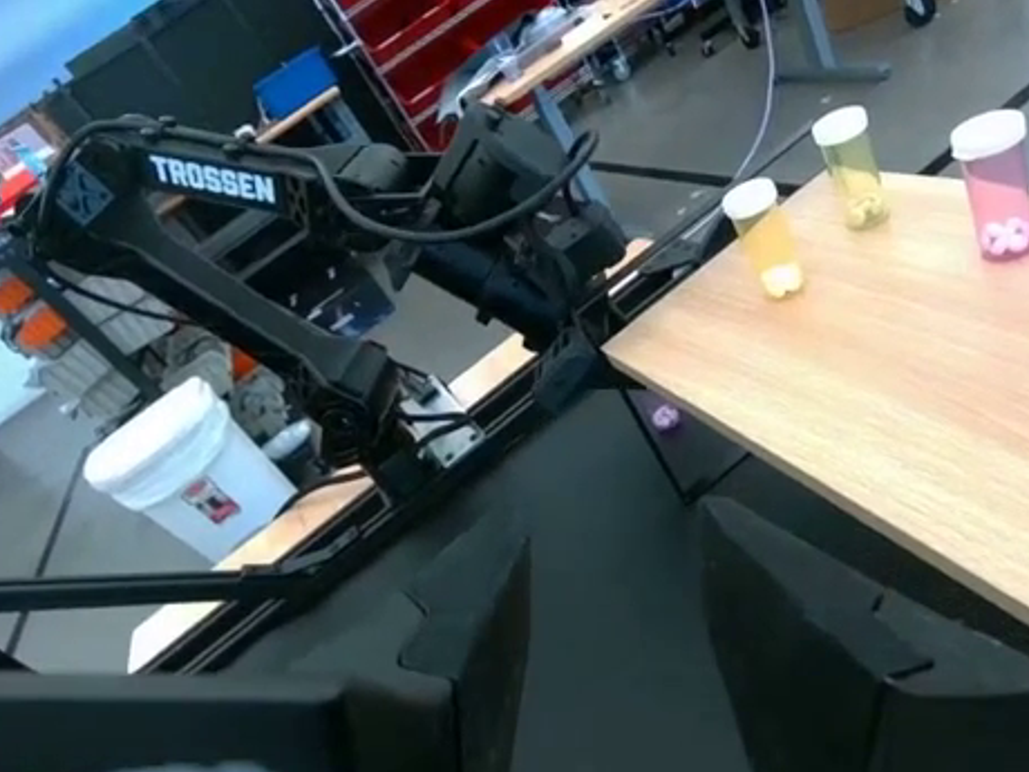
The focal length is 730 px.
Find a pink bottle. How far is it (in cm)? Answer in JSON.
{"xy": [989, 137], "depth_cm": 29.5}
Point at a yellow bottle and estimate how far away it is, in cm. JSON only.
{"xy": [750, 200], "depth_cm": 37.2}
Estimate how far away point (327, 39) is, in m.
3.884
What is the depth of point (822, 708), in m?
0.067
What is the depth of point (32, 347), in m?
2.242
